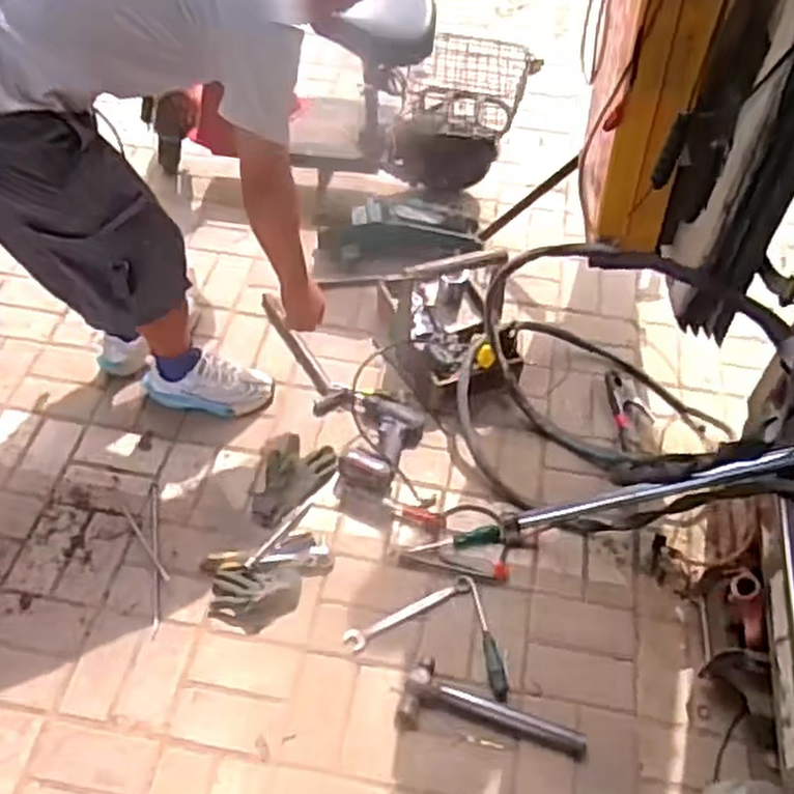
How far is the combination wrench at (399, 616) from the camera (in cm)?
152.0
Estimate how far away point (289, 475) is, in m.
1.662
